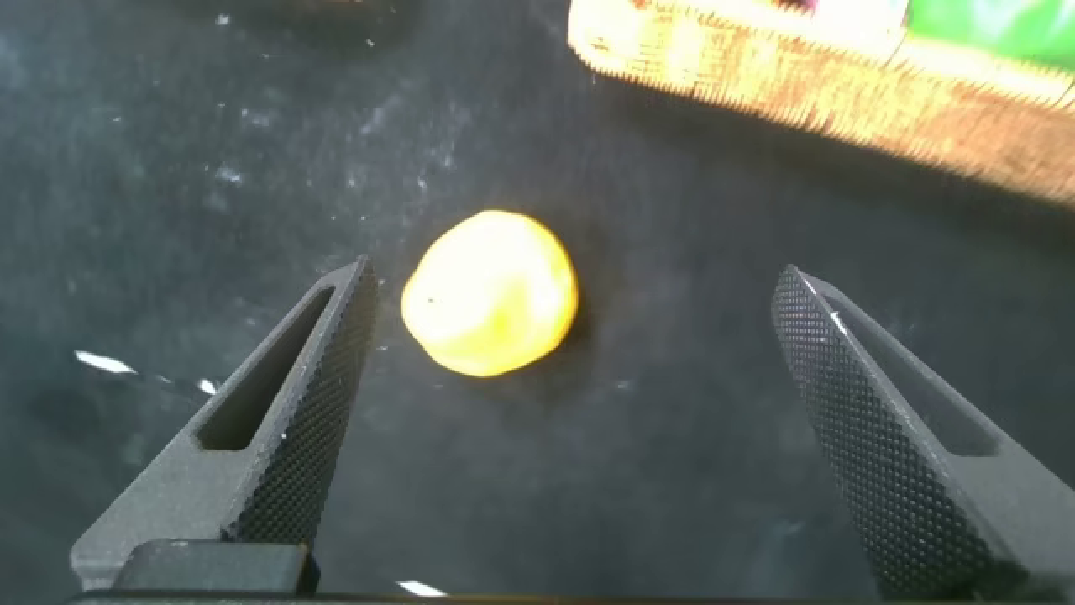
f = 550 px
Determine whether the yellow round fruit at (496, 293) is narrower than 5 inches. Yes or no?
Yes
